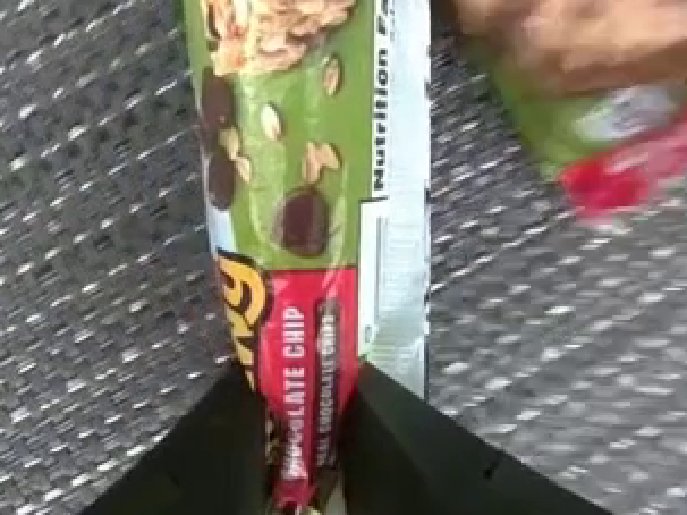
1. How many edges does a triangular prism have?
Nine edges
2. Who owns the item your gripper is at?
The photo can't tell me who owns it.
3. Tell me how far into the scene the granola bar at 304,144 sits, measured from the camera. No need to be exact.
9 cm.
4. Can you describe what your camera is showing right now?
A chocolate chip snack bar in a green and red wrapper is between dark gripper fingers over a grey woven surface, with part of another green and red package at the upper right.
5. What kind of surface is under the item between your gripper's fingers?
A grey woven surface
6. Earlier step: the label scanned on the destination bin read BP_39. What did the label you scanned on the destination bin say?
BP_39
